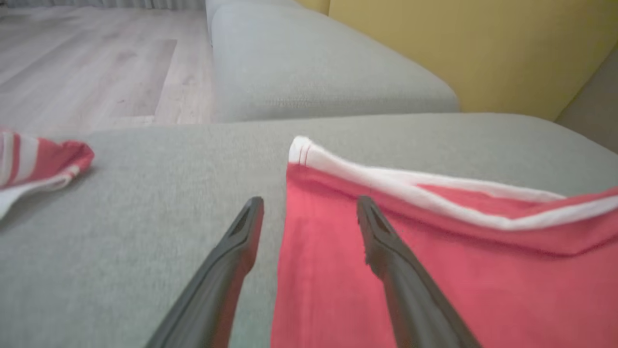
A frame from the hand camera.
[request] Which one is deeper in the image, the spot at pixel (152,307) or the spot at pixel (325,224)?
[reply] spot at pixel (325,224)
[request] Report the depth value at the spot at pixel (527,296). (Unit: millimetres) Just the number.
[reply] 132
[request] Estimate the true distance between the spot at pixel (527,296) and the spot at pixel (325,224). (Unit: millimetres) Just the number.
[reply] 126
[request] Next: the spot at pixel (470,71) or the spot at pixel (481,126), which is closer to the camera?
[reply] spot at pixel (481,126)
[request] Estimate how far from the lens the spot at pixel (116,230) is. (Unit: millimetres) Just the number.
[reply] 143
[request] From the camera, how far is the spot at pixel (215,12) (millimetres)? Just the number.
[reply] 1106
